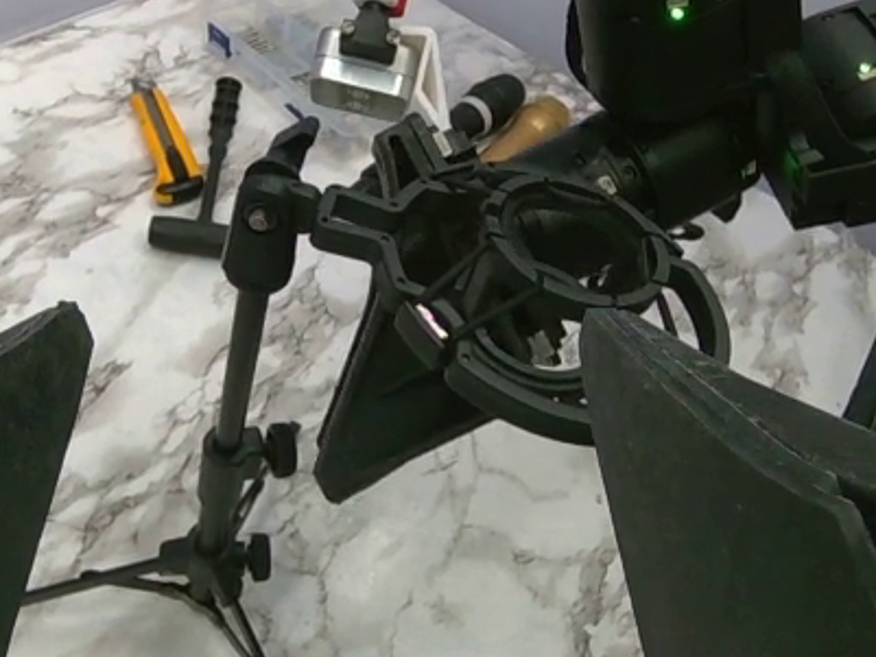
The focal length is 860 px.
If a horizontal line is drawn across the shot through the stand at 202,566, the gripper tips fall above it.
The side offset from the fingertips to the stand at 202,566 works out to 3 inches left.
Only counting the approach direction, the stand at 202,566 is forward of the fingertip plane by 2 inches.
